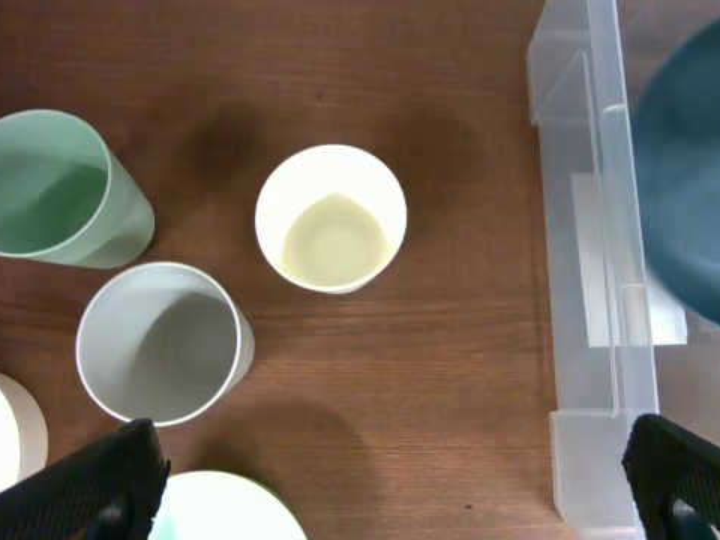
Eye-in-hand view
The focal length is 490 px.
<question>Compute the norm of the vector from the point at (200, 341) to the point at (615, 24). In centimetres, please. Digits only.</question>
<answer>29.1</answer>
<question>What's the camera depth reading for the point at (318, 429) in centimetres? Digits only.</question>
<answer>31.1</answer>
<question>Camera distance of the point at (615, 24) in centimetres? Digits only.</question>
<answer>21.4</answer>
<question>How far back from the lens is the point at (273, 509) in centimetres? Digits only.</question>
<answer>25.9</answer>
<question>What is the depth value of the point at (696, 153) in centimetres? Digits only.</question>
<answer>32.4</answer>
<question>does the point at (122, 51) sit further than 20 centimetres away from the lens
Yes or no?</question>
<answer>yes</answer>
